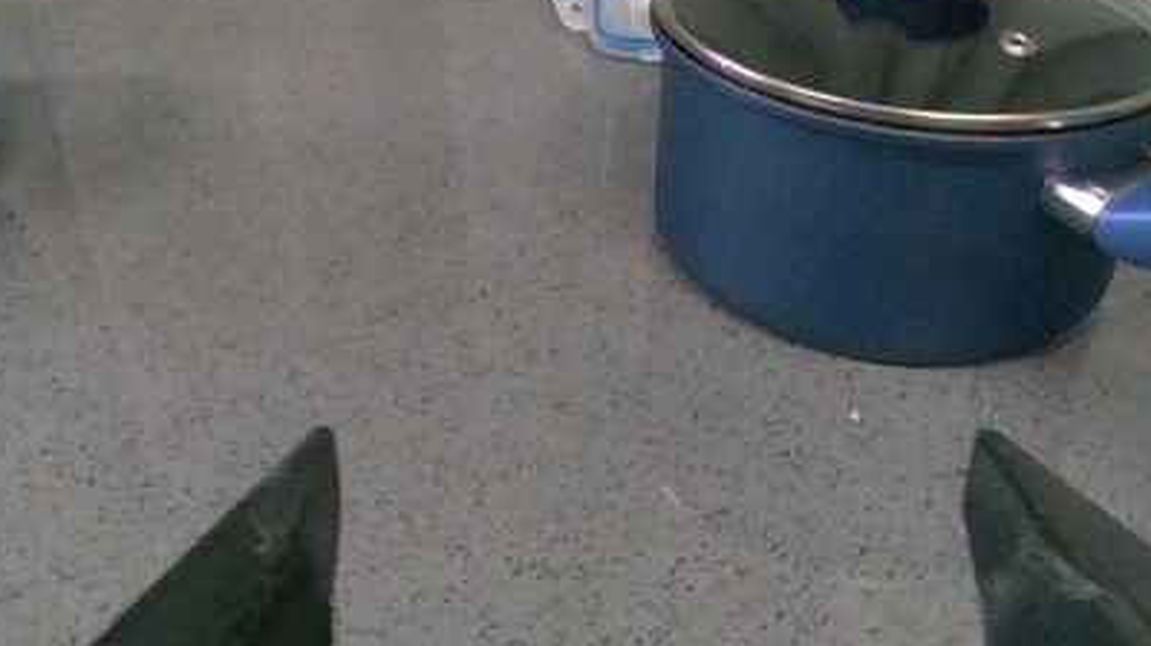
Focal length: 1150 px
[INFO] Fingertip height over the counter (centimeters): 15.8
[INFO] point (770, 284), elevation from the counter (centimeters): 2.1
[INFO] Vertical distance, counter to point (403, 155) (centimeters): 0.0
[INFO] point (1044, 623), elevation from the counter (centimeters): 16.0
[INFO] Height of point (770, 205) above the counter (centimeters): 5.0
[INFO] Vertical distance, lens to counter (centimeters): 22.9
